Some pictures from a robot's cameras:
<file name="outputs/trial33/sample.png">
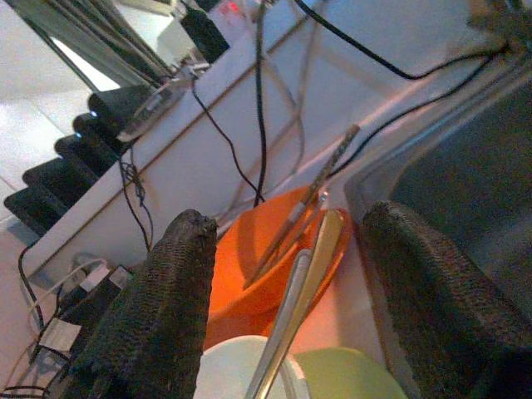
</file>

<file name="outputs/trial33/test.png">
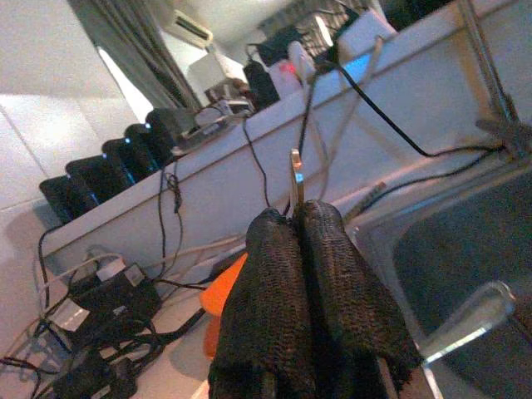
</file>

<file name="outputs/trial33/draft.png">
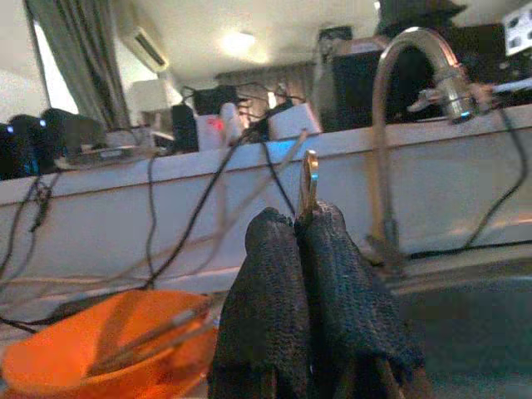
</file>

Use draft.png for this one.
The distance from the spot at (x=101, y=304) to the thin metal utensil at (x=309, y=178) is 0.416 meters.
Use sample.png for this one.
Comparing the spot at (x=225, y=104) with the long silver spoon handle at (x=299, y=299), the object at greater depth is the spot at (x=225, y=104).
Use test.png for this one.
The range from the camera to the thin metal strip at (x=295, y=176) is 0.094 meters.
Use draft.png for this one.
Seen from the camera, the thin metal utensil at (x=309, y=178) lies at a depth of 0.089 meters.
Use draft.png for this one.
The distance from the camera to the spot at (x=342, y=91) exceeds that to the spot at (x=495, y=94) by 0.309 meters.
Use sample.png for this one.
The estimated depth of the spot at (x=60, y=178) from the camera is 0.644 meters.
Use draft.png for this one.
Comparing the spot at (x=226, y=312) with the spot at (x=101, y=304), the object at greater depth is the spot at (x=101, y=304).
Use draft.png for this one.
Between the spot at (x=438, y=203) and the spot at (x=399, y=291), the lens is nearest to the spot at (x=399, y=291).
